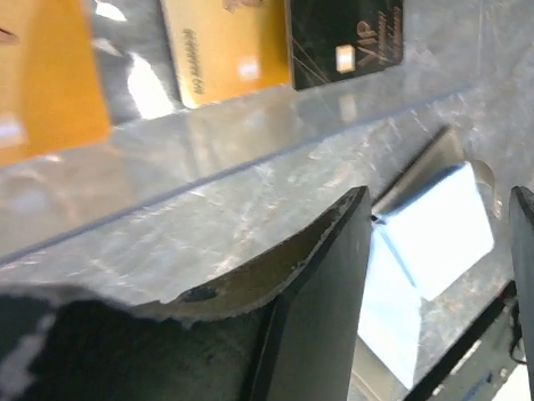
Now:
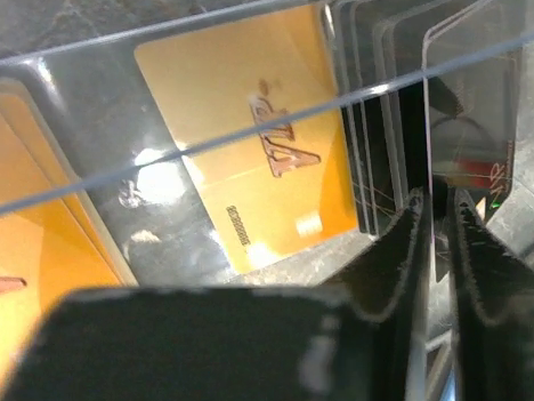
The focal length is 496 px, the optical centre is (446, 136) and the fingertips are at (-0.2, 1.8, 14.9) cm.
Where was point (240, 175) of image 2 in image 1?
out of view
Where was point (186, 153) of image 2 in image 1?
out of view
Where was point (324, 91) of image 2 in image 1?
out of view
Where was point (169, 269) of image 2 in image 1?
[125, 88]
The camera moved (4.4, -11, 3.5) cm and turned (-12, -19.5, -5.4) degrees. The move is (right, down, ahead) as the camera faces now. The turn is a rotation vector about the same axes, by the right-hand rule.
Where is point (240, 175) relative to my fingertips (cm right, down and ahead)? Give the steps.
Same point in image 1: out of view, so can't triangulate
Estimated depth ≈ 15.8 cm
Right of the camera = (x - centre x) * depth / focal length = (240 - 446) * 15.8 / 496 = -6.6 cm
Down from the camera = (y - centre y) * depth / focal length = (175 - 136) * 15.8 / 496 = 1.2 cm
From the fingertips = (right, down, depth) - fingertips = (-6.6, 1.2, 15.8) - (-0.2, 1.8, 14.9) = (-6.4, -0.6, 0.9) cm
Between the fingers? no
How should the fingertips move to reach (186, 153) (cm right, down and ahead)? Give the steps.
Same point in image 1: out of view, so can't triangulate
Estimated depth ≈ 14.2 cm
Right of the camera = (x - centre x) * depth / focal length = (186 - 446) * 14.2 / 496 = -7.4 cm
Down from the camera = (y - centre y) * depth / focal length = (153 - 136) * 14.2 / 496 = 0.5 cm
From the fingertips = (right, down, depth) - fingertips = (-7.4, 0.5, 14.2) - (-0.2, 1.8, 14.9) = (-7.2, -1.3, -0.7) cm
Between the fingers? no
